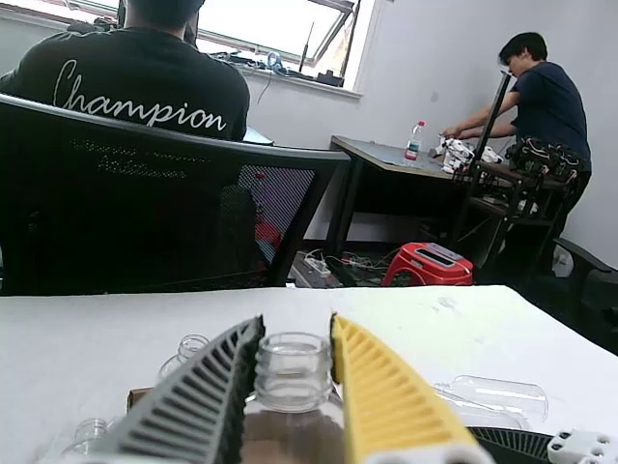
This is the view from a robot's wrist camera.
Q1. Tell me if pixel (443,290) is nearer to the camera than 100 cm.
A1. yes

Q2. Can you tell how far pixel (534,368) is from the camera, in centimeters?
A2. 56.4 cm

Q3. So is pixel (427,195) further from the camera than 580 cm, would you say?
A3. no

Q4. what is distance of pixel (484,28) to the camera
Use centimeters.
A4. 262.5 cm

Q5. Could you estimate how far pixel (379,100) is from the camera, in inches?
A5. 100.1 in

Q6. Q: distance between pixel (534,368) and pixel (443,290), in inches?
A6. 8.1 in

